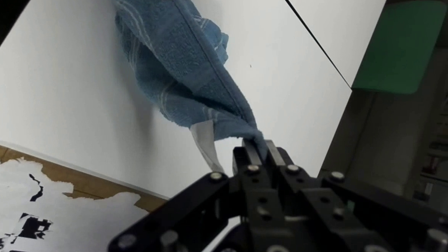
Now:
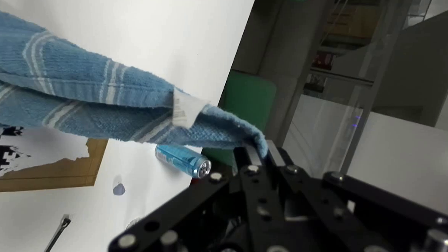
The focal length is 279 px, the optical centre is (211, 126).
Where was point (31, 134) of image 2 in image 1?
[56, 239]
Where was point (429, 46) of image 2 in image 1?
out of view
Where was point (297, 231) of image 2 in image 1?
on the gripper
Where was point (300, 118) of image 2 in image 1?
hidden
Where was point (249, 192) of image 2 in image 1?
on the gripper
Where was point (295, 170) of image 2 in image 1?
on the gripper
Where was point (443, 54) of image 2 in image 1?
out of view
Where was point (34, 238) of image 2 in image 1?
out of view
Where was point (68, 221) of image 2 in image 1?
out of view
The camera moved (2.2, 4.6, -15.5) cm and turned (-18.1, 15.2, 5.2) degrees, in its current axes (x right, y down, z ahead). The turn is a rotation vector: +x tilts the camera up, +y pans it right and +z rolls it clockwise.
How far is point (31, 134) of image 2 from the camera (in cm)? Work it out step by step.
Match in image 1: (56, 239)
Lens distortion: small
Without the rotation = (56, 239) rotated by (18.1, -15.2, -5.2) degrees = (-30, 175)
Disparity in x = -30 - 31 = -61 px
Pixels from centre = -30 - 211 = -241 px
Depth = (focal length * move right - pixels from centre * move ahead) / disparity = (279 * 2.2 - (-241) * (-15.5)) / (-61) = (613.8 - 3735.5) / (-61) = -3121.7 / (-61) = 51.2 cm
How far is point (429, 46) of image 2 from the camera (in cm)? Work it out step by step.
Match in image 1: out of view, so can't triangulate
Depth by eye ~ 228.1 cm
